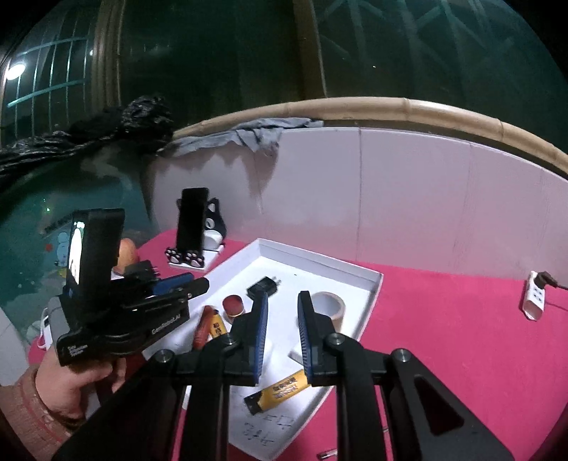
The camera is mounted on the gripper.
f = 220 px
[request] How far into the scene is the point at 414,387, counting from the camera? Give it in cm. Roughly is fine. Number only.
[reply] 5
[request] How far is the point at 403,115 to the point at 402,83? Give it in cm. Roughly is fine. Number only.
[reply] 19
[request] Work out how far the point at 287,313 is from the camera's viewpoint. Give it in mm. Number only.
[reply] 305
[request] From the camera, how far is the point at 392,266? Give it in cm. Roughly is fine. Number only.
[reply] 37
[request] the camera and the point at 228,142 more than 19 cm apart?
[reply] Yep
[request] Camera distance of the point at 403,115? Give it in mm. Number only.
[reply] 272
